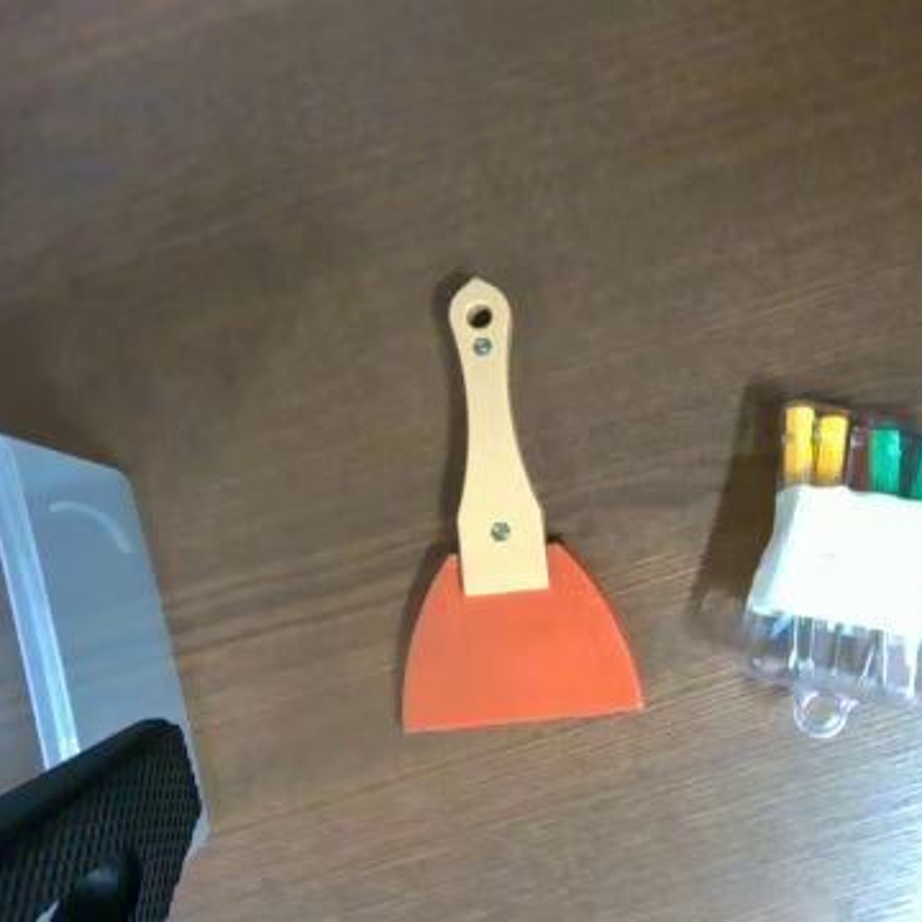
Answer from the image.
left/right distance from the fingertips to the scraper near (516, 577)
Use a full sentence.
The lateral move that lines the hand up with the scraper is 28 mm to the left.
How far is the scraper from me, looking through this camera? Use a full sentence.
Relative to the camera, the scraper sits at a depth of 332 mm.
